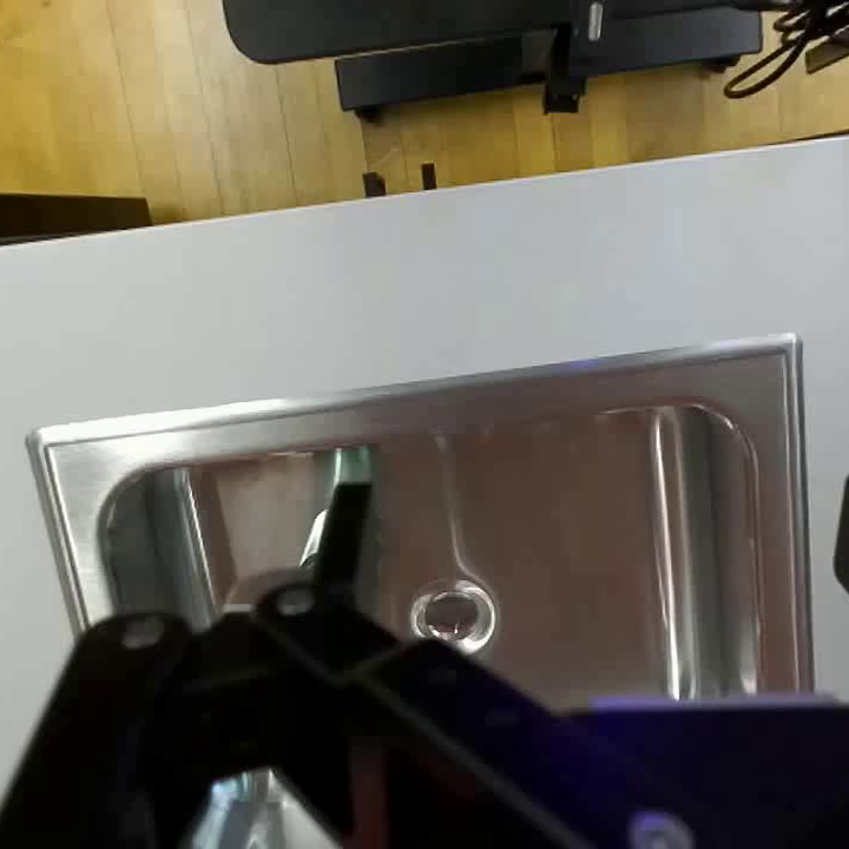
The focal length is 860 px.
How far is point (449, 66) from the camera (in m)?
1.339
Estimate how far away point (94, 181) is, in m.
1.456
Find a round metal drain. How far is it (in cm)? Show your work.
Location: (455, 617)
Edges: (417, 598), (494, 627)
Size in pixels = sqrt((494 - 417)^2 + (627 - 598)^2) = 82 px
Actual size: about 6.6 cm
Depth = focal length * actual size / size in pixels = 860 * 6.6 / 82 = 69.2 cm
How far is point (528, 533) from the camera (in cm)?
67.0
